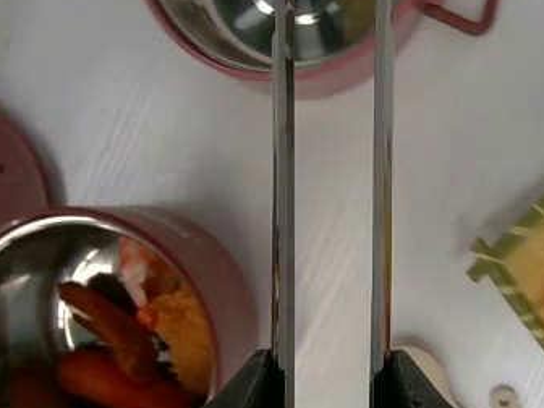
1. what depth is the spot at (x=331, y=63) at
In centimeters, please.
30.1 cm.
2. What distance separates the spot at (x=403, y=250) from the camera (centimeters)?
35.5 cm.
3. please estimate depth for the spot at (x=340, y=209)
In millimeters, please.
363 mm.
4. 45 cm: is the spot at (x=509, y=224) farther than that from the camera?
No.
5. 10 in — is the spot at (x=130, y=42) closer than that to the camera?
No.
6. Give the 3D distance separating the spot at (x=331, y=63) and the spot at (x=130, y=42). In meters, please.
0.142 m.
